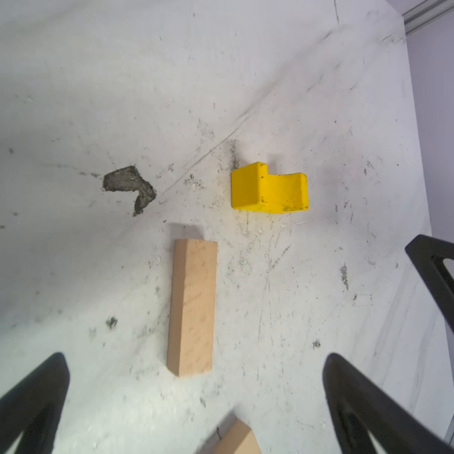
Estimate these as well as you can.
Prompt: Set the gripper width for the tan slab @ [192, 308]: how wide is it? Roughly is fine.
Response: About 1 in.

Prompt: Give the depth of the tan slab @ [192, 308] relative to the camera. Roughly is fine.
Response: About 6 in.

